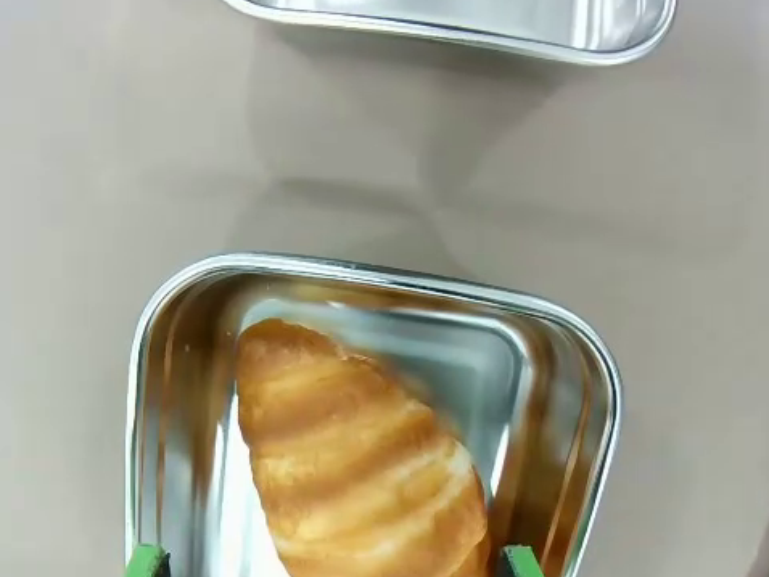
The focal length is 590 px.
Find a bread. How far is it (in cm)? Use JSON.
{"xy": [372, 500], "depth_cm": 15.8}
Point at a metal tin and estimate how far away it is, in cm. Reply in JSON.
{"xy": [523, 378], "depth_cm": 18.5}
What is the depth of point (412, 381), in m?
0.19
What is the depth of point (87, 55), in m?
0.17
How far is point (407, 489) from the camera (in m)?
0.16
